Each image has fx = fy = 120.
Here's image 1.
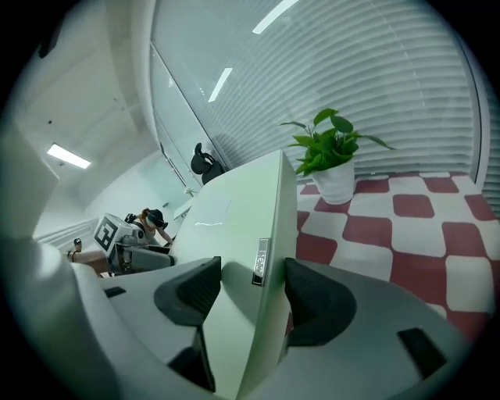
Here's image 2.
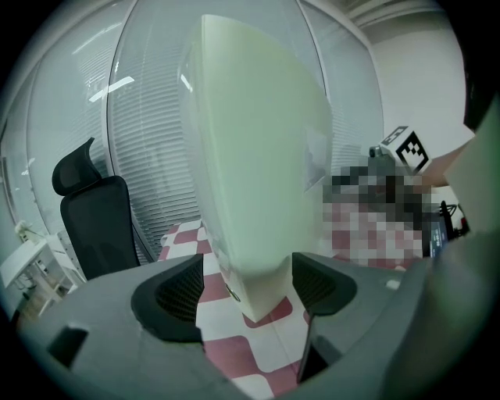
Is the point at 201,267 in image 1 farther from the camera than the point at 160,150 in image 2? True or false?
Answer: False
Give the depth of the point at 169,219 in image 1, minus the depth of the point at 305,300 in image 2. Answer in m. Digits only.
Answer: 2.831
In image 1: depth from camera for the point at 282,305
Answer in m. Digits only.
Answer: 0.081
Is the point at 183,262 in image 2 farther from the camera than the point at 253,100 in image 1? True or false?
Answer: False
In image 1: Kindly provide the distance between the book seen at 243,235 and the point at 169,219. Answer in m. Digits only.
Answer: 3.631
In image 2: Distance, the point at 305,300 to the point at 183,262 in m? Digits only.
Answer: 0.085
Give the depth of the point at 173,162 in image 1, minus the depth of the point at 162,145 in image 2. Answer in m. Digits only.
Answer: 1.822
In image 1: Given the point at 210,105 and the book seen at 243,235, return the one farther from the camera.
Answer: point at 210,105
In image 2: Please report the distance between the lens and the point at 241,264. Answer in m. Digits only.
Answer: 0.066
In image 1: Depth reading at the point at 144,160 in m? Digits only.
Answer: 2.552
